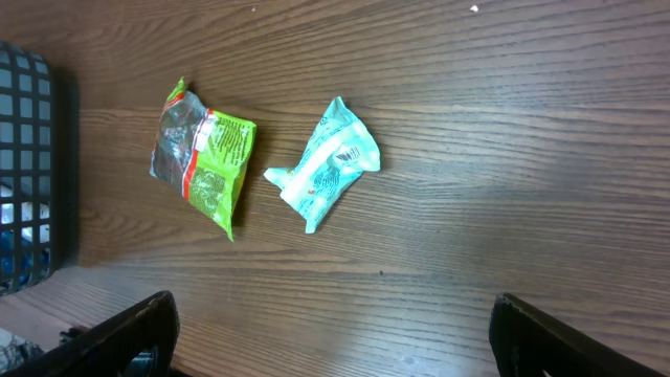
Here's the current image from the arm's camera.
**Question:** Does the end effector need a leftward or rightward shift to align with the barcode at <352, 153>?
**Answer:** right

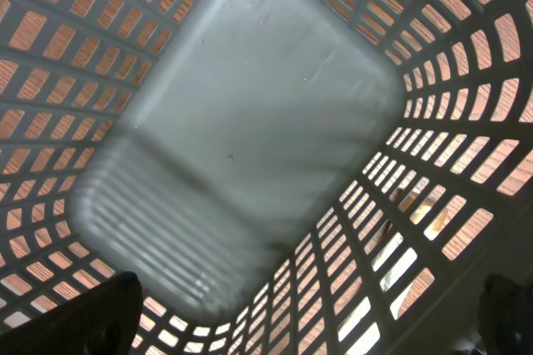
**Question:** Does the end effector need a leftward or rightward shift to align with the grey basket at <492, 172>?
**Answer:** right

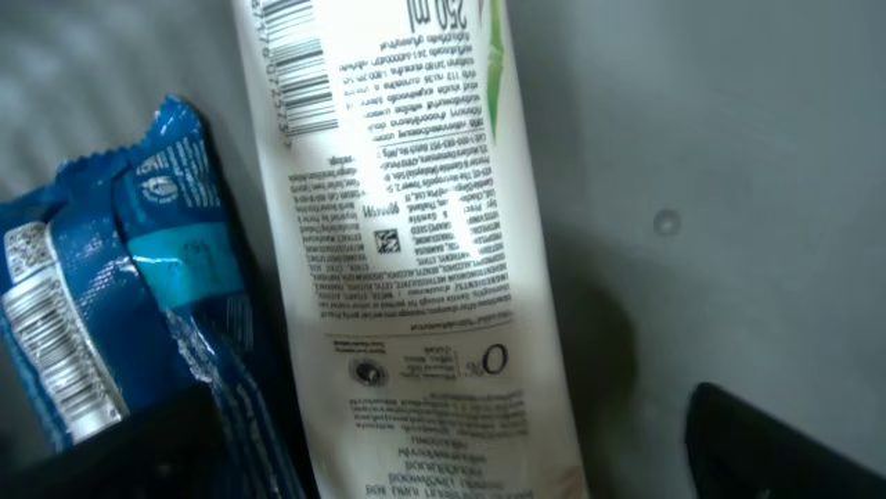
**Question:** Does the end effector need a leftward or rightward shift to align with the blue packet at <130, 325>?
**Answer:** left

